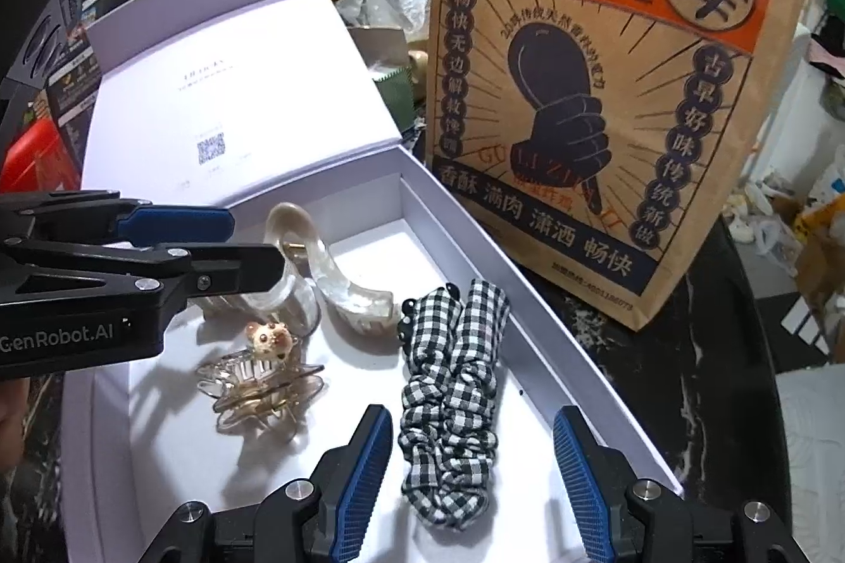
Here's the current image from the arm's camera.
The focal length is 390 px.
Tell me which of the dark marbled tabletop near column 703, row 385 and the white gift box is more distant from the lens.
the dark marbled tabletop

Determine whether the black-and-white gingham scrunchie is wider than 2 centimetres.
yes

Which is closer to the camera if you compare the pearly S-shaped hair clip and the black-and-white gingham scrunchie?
the black-and-white gingham scrunchie

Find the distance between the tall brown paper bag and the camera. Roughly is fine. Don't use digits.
fourteen centimetres

